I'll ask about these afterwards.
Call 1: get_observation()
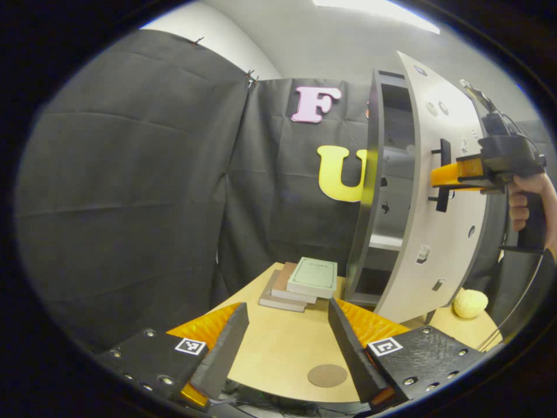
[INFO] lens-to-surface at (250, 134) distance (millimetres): 1071
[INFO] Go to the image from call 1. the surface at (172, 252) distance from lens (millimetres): 807
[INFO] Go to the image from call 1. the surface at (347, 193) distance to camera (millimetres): 916
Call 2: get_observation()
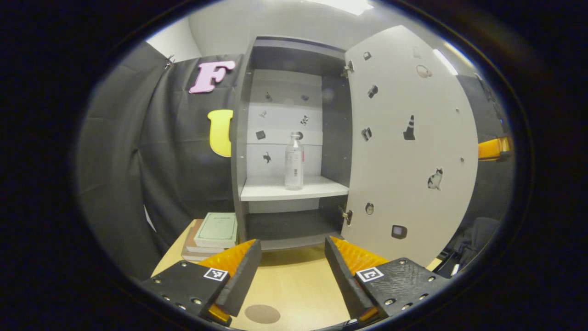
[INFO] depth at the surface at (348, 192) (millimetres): 488
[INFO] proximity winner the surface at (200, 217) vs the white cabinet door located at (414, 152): white cabinet door located at (414, 152)
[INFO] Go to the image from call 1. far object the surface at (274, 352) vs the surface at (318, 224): surface at (318, 224)
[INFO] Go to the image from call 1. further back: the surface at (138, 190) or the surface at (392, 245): surface at (138, 190)
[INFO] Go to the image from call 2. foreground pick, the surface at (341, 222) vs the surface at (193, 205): surface at (341, 222)
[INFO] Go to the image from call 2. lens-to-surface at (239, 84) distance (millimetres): 330
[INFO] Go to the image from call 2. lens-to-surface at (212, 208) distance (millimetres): 801
